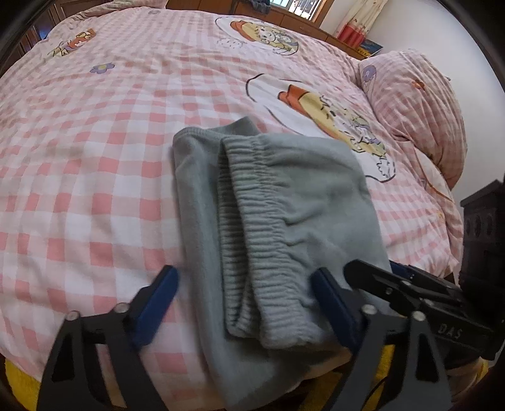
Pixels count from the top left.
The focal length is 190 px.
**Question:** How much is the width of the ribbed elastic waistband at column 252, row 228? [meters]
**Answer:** 0.036 m

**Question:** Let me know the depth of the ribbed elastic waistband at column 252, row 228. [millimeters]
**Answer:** 101 mm

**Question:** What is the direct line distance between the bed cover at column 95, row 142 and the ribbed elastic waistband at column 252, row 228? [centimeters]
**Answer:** 15.6 cm

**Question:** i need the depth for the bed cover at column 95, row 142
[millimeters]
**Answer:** 125 mm

